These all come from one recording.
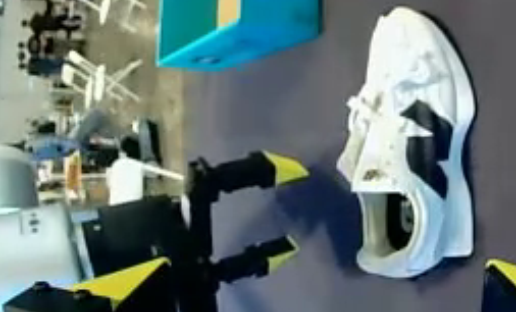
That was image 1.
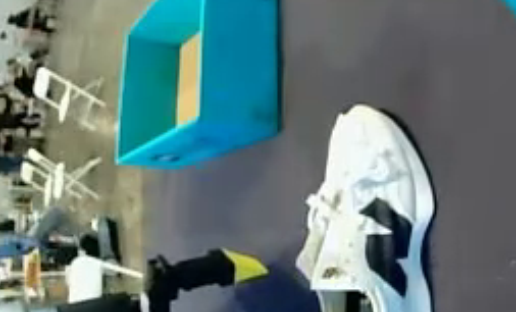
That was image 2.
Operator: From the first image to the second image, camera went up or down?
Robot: up
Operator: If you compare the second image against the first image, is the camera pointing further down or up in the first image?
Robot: down
